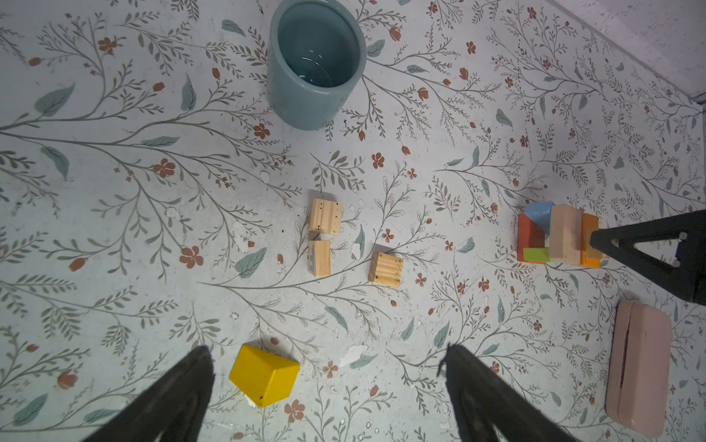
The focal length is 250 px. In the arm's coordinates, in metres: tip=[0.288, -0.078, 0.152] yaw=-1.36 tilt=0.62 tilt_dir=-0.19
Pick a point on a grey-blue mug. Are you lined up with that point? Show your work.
Grey-blue mug: pixel (314, 65)
Going straight down, the gripper lands at: (287, 291)
Gap right in the image ≈ 0.022 m
Gap up in the image ≈ 0.211 m
Image right, in the arm's axes = (cos(yaw), sin(yaw)) = (cos(-1.36), sin(-1.36)) = (0.209, -0.978)
Image up, in the arm's axes = (-sin(yaw), cos(yaw)) = (0.978, 0.209)
Move = gap right · image right + gap up · image up = 0.022 · (0.209, -0.978) + 0.211 · (0.978, 0.209) = (0.211, 0.023) m
Target = tip + move = (0.288, -0.078) + (0.211, 0.023) = (0.499, -0.055) m
Length of the move = √(0.211² + 0.023²) = 0.212 m
Lined up (within 0.02 m)? 0.212 ≥ 0.02, so no
